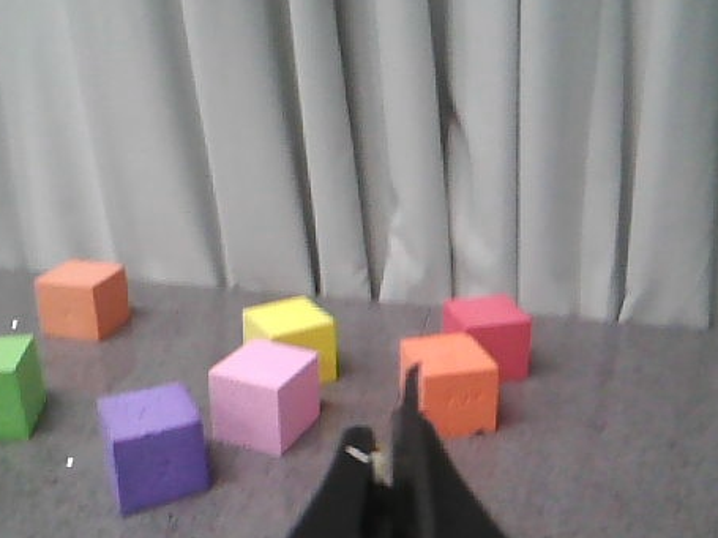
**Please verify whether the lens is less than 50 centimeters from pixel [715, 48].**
no

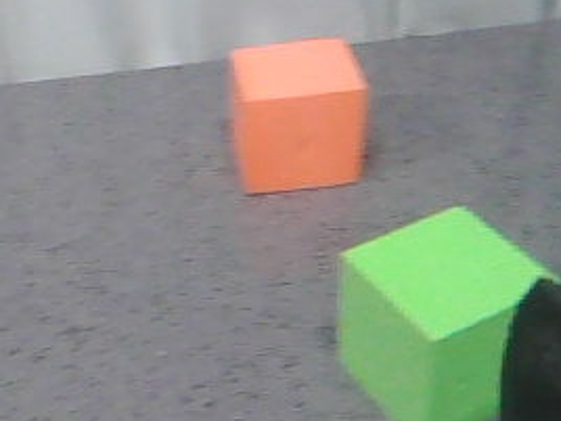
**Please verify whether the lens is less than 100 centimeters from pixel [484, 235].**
yes

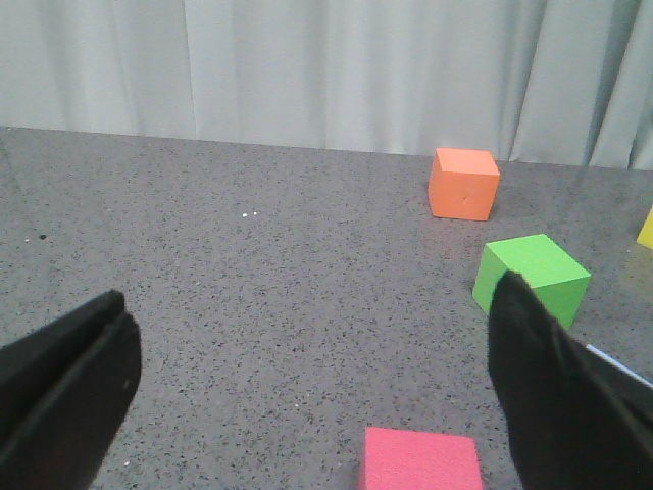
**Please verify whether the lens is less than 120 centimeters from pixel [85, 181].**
yes

